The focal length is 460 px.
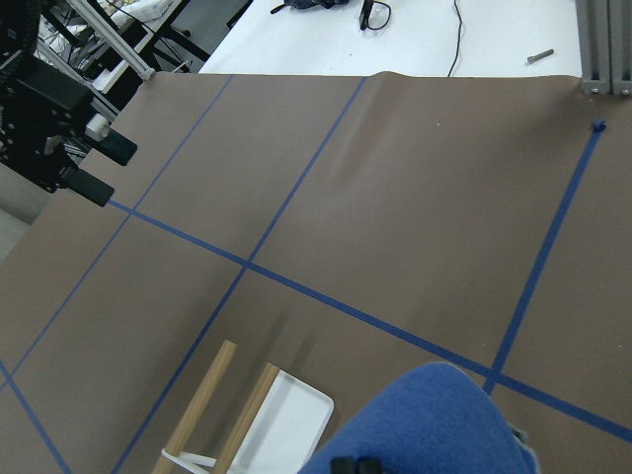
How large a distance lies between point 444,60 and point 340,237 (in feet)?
1.560

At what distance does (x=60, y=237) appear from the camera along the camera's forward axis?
3.653ft

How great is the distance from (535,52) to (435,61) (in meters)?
0.189

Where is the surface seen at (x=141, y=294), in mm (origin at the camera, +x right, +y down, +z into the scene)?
(-318, 108, 829)

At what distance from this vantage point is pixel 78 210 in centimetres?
113.7

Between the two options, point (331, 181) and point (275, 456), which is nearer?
point (275, 456)

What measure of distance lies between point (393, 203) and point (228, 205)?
33.2cm

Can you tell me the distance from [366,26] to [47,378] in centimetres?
101.8

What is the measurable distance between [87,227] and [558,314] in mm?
996

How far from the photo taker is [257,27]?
4.581ft

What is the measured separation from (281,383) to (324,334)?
3.23 inches

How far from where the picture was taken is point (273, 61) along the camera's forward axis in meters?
1.238

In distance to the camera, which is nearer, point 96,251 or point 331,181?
point 331,181

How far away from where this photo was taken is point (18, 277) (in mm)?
1116

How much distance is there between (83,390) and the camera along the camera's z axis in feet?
2.536

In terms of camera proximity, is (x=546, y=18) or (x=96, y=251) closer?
(x=546, y=18)

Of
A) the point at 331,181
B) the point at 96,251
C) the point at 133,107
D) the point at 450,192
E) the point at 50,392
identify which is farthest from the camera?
the point at 133,107

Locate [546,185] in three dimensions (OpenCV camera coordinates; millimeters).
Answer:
(271, -60, 540)

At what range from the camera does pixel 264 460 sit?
538 millimetres

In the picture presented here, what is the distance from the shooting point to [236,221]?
800 mm

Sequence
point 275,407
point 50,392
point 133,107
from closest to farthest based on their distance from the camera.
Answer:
point 275,407
point 50,392
point 133,107

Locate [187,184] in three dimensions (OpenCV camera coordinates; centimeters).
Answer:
(-26.9, -10.6, 94.5)

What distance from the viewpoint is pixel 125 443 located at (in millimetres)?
662
